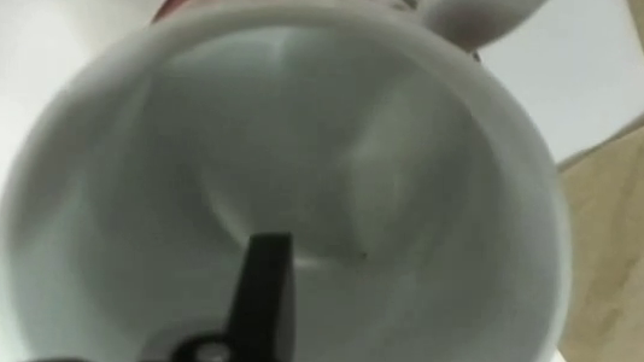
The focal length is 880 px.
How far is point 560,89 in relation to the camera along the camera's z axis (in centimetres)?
23.1

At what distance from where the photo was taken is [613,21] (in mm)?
224

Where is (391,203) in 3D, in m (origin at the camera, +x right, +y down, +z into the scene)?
(0.017, 0.005, 0.218)

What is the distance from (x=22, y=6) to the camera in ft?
0.733

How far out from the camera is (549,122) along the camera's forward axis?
235 mm

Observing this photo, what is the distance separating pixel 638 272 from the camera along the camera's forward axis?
0.253 m

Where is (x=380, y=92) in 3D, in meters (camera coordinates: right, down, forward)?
(0.014, -0.021, 0.210)

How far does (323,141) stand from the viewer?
0.717 feet

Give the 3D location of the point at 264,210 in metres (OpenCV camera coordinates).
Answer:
(-0.014, 0.007, 0.225)

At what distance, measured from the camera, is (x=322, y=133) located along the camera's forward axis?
0.218 metres

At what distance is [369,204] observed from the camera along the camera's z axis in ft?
0.723

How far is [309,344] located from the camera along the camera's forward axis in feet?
0.671
